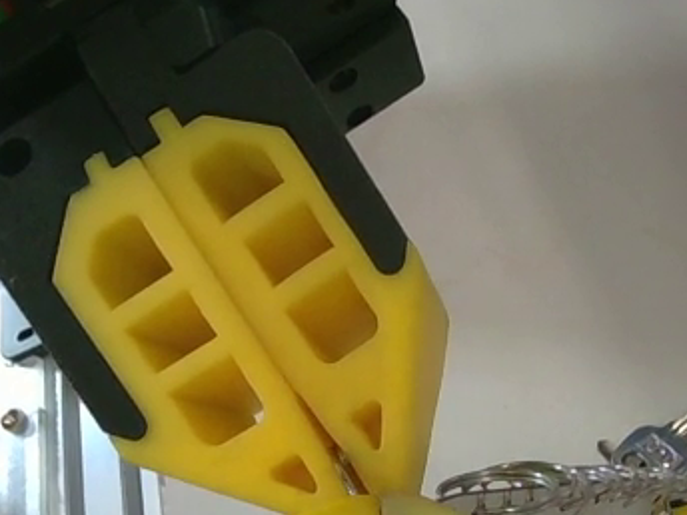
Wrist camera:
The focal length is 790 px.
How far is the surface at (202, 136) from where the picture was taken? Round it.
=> 4 inches
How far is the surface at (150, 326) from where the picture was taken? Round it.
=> 4 inches
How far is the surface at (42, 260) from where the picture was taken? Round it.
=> 4 inches
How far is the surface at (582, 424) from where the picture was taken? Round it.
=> 11 inches
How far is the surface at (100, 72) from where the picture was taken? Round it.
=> 4 inches
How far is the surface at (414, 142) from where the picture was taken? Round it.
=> 14 inches
